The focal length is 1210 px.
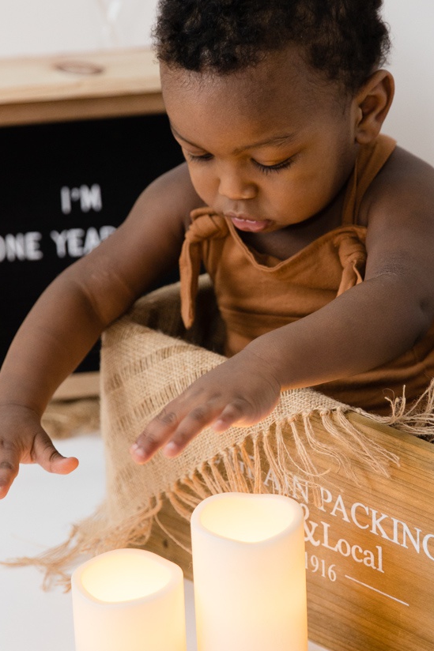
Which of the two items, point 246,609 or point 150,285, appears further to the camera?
point 150,285

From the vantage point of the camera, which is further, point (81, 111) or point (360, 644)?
point (81, 111)

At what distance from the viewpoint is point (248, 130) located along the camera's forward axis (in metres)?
0.86

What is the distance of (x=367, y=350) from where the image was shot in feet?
2.86

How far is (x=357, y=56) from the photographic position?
2.99 feet

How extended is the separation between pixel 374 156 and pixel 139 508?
35 cm

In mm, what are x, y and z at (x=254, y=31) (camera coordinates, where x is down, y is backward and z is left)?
(-208, -843, -26)

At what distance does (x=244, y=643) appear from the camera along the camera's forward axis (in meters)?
0.81

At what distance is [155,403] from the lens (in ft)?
3.14

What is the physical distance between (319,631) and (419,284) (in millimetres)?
277

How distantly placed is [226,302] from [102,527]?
225mm

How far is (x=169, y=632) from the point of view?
32.4 inches

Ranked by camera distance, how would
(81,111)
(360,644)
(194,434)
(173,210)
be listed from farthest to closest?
(81,111) > (173,210) > (360,644) > (194,434)

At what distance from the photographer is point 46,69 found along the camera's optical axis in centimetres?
138

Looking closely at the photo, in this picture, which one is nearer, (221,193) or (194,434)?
(194,434)

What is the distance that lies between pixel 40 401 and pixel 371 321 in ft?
0.91

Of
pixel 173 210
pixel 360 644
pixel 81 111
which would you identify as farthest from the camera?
pixel 81 111

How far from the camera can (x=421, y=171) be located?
3.29ft

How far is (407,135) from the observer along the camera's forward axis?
176 centimetres

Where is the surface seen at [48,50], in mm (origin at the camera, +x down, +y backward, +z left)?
(-391, -1695, 239)

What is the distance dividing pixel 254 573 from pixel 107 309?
35cm

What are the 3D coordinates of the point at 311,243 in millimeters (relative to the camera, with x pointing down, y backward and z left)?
(-68, -1000, -79)

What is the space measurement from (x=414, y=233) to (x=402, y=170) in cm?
8
